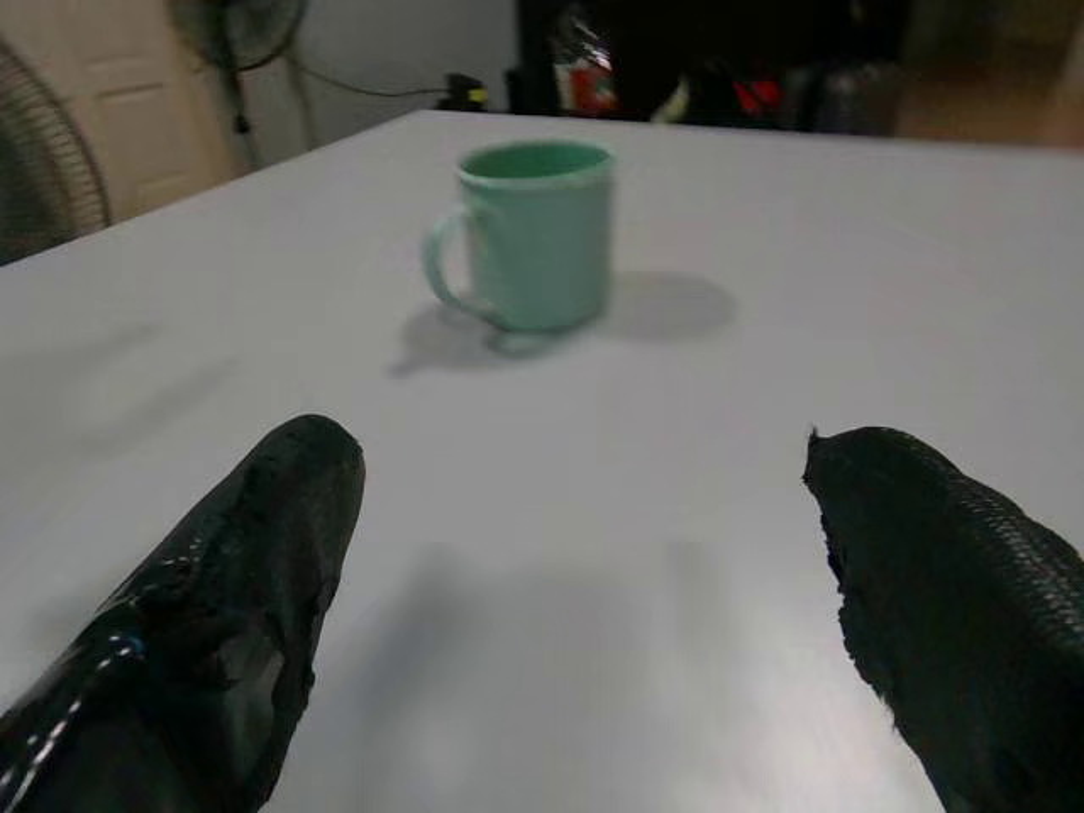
[INFO] the mug observed depth: 30.8 centimeters
[INFO] object width the mug: 8.9 centimeters
